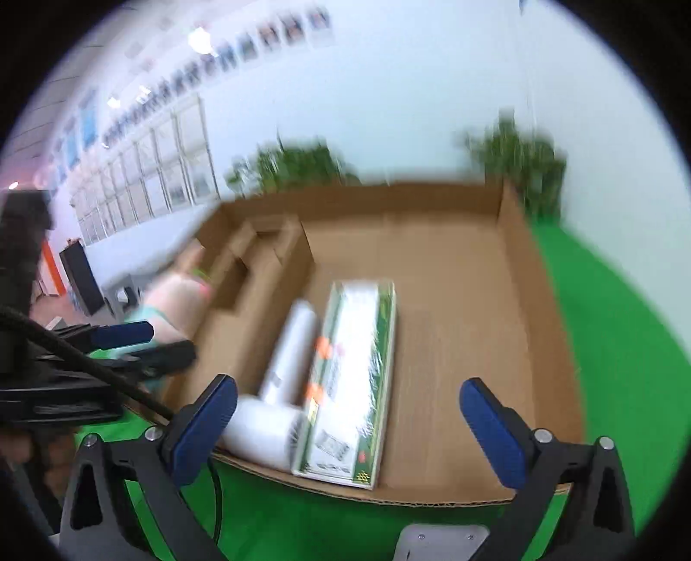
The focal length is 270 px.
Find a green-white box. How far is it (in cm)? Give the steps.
Pixel: (359, 371)
Opposite edges: (310, 372), (391, 387)
Apparent size = √((391 - 310)² + (387 - 372)²) = 82 px
Actual size ≈ 6.4 cm
Distance = focal length × actual size / apparent size = 270 × 6.4 / 82 = 21.1 cm
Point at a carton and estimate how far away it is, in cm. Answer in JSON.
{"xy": [531, 302], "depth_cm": 22.2}
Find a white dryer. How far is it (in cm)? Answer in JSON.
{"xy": [277, 397], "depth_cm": 19.3}
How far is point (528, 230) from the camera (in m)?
0.23
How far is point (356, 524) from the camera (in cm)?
14.3
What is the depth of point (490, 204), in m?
0.30
